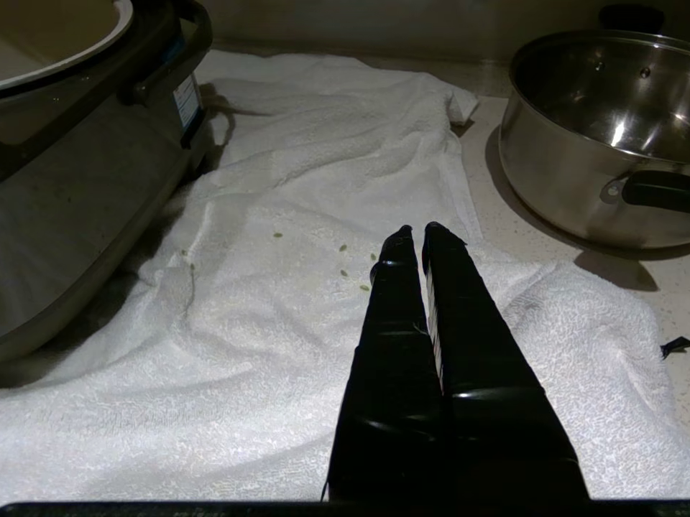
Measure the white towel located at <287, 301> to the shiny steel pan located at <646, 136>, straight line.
Estimated: 42.7cm.
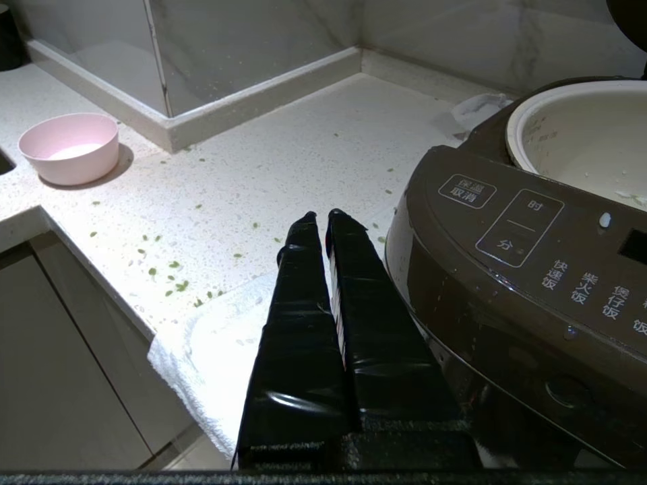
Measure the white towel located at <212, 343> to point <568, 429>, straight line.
Estimated: 26.6cm.
